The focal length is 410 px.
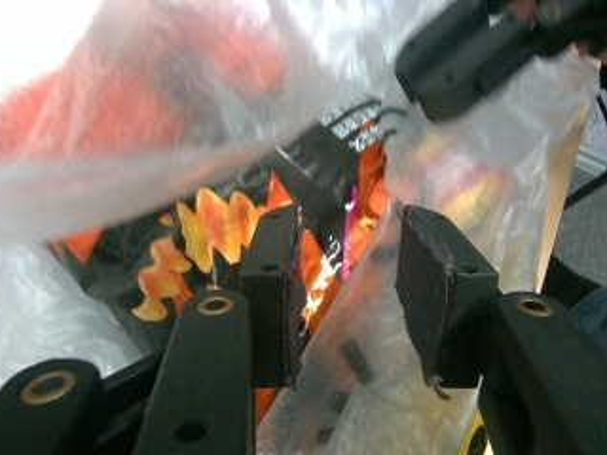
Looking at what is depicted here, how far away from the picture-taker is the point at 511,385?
0.215 ft

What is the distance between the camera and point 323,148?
5.72 inches

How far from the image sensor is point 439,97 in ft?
0.470

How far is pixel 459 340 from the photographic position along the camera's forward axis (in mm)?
76

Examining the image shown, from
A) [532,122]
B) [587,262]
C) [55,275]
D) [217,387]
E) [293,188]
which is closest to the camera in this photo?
[217,387]

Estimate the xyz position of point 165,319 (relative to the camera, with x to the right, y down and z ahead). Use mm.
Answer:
(-43, 29, 131)

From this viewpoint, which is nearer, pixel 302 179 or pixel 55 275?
pixel 302 179

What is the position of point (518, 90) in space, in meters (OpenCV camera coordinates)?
(0.145, -0.093, 0.272)

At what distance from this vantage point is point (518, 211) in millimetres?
231

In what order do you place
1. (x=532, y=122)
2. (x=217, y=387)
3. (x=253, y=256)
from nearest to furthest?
1. (x=217, y=387)
2. (x=253, y=256)
3. (x=532, y=122)

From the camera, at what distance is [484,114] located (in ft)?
0.822

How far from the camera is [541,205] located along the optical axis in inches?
9.47

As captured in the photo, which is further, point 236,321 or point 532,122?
point 532,122

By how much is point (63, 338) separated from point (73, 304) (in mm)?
14

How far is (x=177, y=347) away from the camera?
61 mm

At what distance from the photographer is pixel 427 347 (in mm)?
83

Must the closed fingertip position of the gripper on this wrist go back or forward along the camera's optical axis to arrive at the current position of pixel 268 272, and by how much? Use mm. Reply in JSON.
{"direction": "back", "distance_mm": 37}

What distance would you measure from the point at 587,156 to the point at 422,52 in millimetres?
1156

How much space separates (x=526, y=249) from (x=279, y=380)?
0.640ft

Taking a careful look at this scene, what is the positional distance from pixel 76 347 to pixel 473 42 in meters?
0.190

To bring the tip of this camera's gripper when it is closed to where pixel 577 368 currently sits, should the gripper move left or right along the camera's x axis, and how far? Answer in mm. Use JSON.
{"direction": "right", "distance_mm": 25}

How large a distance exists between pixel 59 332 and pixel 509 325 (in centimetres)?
17.3

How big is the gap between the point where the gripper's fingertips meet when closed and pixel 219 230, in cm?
4.6

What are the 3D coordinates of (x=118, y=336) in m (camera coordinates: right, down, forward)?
(-0.076, 0.045, 0.170)

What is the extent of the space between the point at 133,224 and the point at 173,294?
0.034m

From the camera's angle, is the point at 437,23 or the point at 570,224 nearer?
the point at 437,23

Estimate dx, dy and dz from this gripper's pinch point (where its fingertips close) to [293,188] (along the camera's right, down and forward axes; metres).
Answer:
(-0.016, -0.020, 0.022)
